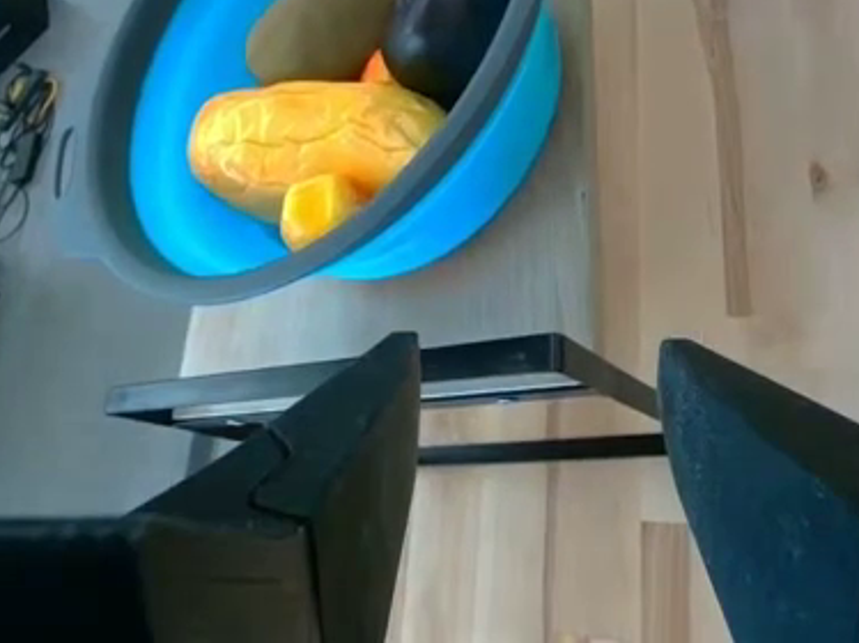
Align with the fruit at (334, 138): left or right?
left
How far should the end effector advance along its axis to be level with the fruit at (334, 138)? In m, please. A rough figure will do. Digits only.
0.14
